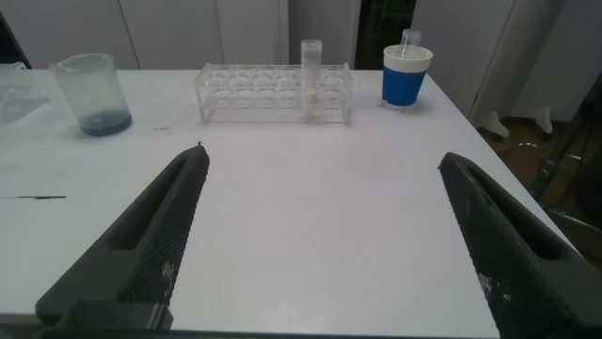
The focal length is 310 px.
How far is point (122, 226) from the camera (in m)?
0.081
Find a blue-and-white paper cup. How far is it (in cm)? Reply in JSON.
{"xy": [404, 70], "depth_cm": 48.2}
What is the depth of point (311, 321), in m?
0.246
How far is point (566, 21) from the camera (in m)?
1.495
